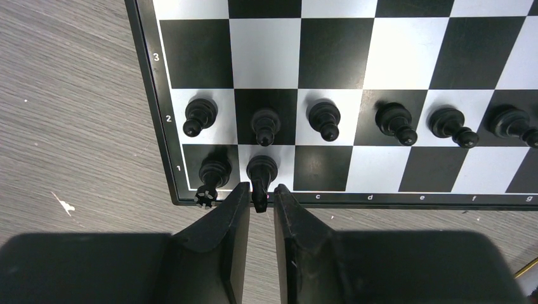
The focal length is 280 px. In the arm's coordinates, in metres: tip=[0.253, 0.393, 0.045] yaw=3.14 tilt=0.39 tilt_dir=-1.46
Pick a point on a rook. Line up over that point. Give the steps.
Rook: at (214, 171)
Spot straight below the gripper: (260, 188)
Gap right in the image ≈ -0.026 m
Gap up in the image ≈ 0.005 m
Image right, in the arm's axes = (cos(yaw), sin(yaw)) = (cos(3.14), sin(3.14)) = (-1.000, 0.002)
Image up, in the arm's axes = (-sin(yaw), cos(yaw)) = (-0.002, -1.000)
Move = gap right * image right + gap up * image up = -0.026 * (-1.000, 0.002) + 0.005 * (-0.002, -1.000) = (0.026, -0.005) m
Goal = tip + move = (0.253, 0.393) + (0.026, -0.005) = (0.279, 0.388) m
Distance to move = sqrt(0.026^2 + (-0.005)^2) = 0.026 m
Lined up to begin with (within 0.02 m)? 0.026 >= 0.02, so no
